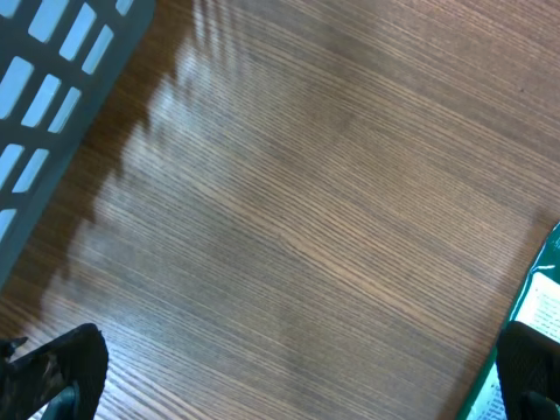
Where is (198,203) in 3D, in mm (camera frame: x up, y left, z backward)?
(4, 54, -260)

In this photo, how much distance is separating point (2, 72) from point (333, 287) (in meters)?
0.206

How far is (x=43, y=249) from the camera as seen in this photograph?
26.5cm

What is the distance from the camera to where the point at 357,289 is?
0.254 meters

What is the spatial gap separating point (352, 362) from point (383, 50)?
213 millimetres

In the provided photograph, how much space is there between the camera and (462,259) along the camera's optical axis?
0.250m

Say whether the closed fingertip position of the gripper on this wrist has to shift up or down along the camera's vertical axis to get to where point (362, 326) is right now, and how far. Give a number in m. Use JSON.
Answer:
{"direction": "down", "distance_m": 0.045}

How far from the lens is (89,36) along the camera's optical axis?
0.202m

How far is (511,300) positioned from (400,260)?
0.082 meters

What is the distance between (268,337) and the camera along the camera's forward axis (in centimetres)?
25.7

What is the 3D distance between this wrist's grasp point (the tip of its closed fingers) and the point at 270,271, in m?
0.162

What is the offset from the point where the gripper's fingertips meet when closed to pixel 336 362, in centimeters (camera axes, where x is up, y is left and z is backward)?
(-6.9, -3.3, -15.9)

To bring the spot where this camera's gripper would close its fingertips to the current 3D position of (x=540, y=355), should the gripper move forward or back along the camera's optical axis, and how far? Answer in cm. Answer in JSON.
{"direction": "back", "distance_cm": 2.0}

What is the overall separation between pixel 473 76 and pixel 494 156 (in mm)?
57

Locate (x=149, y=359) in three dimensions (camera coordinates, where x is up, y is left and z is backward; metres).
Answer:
(-0.102, 0.088, -0.261)

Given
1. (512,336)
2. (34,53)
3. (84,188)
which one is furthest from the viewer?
(84,188)

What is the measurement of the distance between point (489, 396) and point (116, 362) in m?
0.253

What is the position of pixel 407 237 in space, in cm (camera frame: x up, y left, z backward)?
(-1.9, -8.7, -25.2)

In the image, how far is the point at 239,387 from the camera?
258 millimetres

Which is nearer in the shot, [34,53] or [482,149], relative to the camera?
[34,53]

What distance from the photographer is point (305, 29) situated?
0.841 feet

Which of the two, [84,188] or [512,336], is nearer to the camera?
[512,336]

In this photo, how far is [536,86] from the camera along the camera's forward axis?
0.814 feet

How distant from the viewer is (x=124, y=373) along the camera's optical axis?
0.262m

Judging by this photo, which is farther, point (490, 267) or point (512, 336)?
point (490, 267)

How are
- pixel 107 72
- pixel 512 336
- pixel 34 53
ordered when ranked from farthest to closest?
pixel 107 72, pixel 34 53, pixel 512 336

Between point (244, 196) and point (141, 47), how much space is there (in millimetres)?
123
